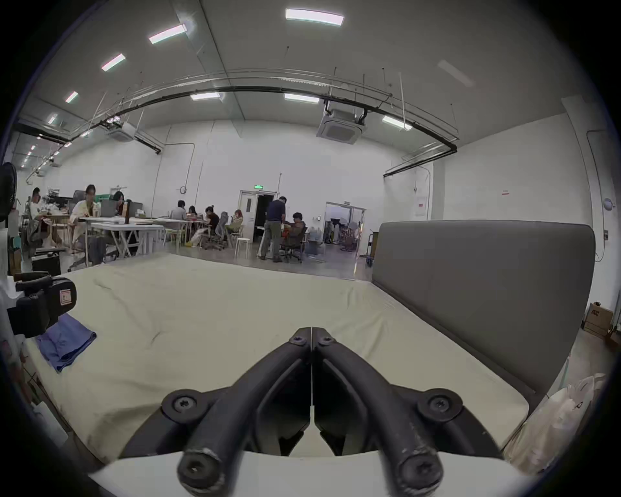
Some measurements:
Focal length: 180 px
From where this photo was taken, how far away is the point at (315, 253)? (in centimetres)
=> About 634.3 cm.
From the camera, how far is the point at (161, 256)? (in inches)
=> About 48.0 in.
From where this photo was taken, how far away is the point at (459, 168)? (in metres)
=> About 5.395 m.
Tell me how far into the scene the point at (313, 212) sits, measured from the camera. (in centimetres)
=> About 722.8 cm.
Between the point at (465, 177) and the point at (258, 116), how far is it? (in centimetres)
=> About 869.4 cm.
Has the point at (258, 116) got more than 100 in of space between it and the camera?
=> Yes.
